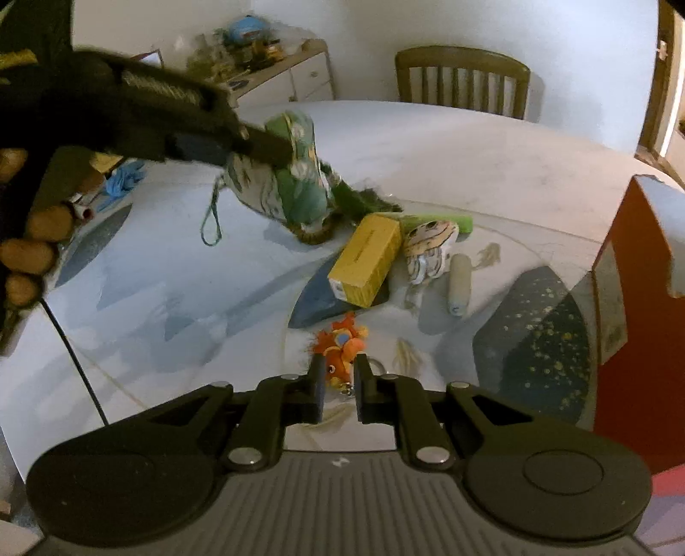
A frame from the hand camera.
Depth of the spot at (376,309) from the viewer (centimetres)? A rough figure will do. 24 cm
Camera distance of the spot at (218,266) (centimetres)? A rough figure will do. 31 cm
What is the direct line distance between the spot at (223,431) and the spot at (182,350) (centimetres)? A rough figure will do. 21 cm
